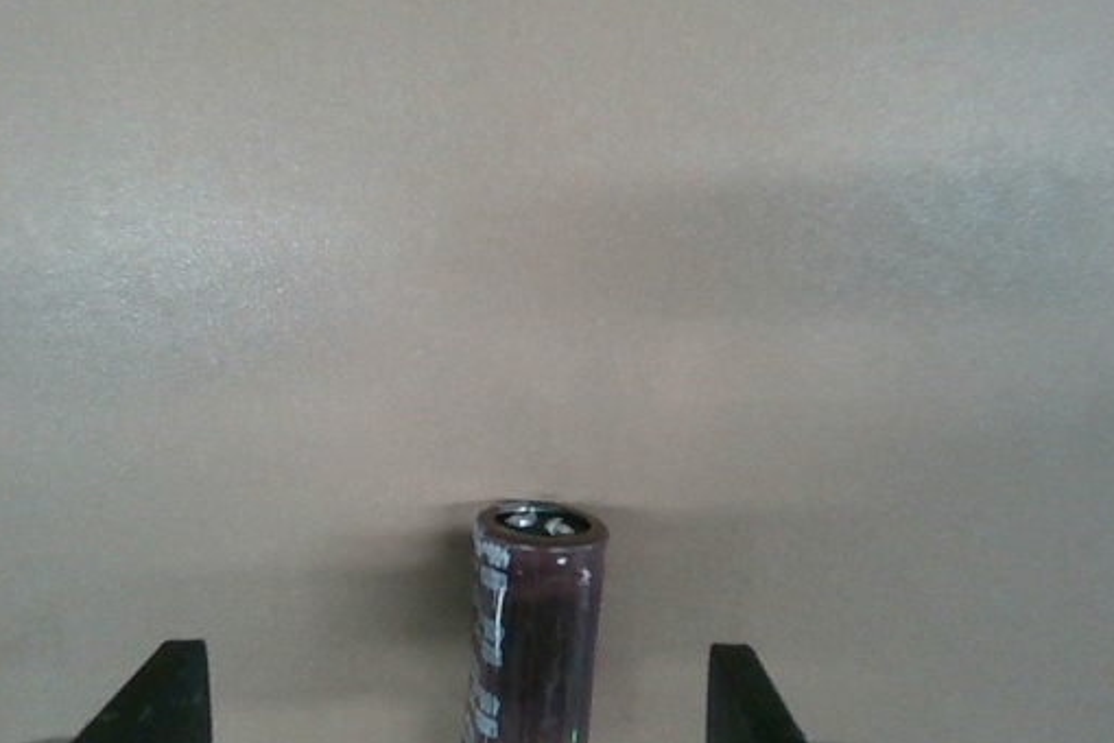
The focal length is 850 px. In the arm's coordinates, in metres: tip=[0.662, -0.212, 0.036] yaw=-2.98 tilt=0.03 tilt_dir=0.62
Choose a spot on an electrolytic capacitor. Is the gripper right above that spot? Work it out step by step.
Electrolytic capacitor: at (534, 656)
Going straight down, the gripper lands at: (466, 649)
Gap right in the picture ≈ 0.014 m
Gap up in the picture ≈ 0.000 m
Picture right, in the arm's axes = (cos(yaw), sin(yaw)) = (cos(-2.98), sin(-2.98)) = (-0.987, -0.161)
Picture up, in the arm's axes = (-sin(yaw), cos(yaw)) = (0.161, -0.987)
Move = gap right × picture right + gap up × picture up = 0.014 × (-0.987, -0.161) + 0.000 × (0.161, -0.987) = (-0.014, -0.002) m
New position = tip + move = (0.662, -0.212) + (-0.014, -0.002) = (0.648, -0.214) m
Distance to move = √((-0.014)² + (-0.002)²) = 0.014 m
Lined up (within 0.02 m)? 0.014 < 0.02, so yes
